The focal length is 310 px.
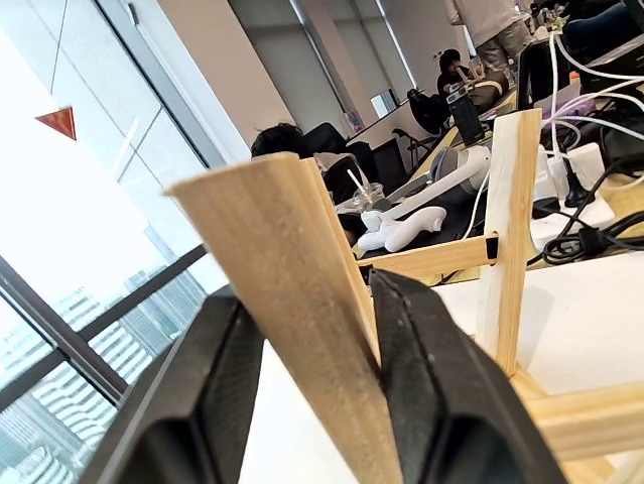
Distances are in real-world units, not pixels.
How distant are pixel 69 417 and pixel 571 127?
178.4cm

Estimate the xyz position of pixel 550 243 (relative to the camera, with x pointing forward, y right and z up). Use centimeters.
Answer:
(39.5, 29.3, -0.2)

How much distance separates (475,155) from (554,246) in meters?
0.29

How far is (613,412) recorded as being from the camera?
9.7 cm

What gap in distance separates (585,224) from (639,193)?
12.2 cm

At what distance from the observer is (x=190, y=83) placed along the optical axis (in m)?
1.61

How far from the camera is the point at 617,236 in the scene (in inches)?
14.18

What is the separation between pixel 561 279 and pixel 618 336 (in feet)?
0.34

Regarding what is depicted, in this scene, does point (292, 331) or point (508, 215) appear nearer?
point (292, 331)

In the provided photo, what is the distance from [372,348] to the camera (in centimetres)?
8.3

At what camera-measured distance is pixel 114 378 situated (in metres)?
1.20

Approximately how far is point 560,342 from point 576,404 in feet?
0.77

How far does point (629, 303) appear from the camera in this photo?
28.3cm

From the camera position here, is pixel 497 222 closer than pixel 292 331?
No

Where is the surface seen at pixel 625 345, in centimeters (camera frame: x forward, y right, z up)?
(25.2, 25.7, -8.7)

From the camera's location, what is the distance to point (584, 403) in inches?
4.00

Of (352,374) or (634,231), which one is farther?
(634,231)

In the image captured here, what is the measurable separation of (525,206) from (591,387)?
16.4cm

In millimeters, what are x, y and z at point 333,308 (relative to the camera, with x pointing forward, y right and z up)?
(76, 3, -17)

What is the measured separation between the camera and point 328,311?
2.99 inches

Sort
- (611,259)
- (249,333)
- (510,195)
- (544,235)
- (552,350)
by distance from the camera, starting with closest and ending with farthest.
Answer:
(249,333)
(510,195)
(552,350)
(611,259)
(544,235)

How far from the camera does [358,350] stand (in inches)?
3.16

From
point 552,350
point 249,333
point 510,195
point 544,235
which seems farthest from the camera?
point 544,235
